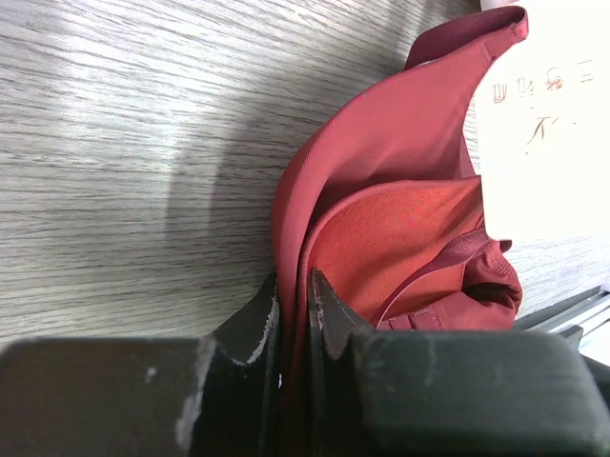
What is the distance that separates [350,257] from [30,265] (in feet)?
0.370

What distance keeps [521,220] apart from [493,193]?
1.5 cm

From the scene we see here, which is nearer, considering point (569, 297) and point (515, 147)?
point (515, 147)

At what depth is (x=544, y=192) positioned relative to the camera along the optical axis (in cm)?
13.8

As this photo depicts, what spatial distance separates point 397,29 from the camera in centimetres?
16.1

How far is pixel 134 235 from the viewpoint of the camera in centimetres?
11.7

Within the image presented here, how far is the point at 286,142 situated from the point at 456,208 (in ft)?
0.317

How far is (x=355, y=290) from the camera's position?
172 millimetres

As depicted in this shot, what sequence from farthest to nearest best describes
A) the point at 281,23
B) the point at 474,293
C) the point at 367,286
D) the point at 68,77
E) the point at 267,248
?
the point at 474,293 > the point at 367,286 > the point at 267,248 > the point at 281,23 > the point at 68,77

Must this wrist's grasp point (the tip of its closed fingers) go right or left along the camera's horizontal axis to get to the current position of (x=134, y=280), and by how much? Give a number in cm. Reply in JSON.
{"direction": "left", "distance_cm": 5.2}

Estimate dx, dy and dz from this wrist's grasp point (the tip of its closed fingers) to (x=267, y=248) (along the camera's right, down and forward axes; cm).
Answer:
(-1.2, -1.1, 0.1)

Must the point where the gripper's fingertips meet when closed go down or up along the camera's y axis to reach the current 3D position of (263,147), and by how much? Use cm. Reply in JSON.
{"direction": "up", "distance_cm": 4.9}

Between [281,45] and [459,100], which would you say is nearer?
[281,45]

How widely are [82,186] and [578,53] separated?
170mm

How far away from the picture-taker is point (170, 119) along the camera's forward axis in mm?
114

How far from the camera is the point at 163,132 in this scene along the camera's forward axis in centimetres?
11.4

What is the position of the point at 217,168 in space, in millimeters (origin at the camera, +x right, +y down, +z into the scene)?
(-30, -21, 128)

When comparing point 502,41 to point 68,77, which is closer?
point 68,77

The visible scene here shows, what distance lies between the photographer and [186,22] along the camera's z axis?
11.0 centimetres

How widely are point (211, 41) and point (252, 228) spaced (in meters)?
0.065

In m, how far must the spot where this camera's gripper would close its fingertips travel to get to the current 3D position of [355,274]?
0.033

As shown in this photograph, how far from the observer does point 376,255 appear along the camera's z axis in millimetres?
173

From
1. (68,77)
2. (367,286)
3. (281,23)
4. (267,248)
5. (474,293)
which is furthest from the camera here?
(474,293)

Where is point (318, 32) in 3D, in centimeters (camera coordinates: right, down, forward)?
(0.5, -7.4, 13.8)

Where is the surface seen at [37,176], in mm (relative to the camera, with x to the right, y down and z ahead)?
(-71, -14, 98)

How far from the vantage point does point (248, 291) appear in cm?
15.0
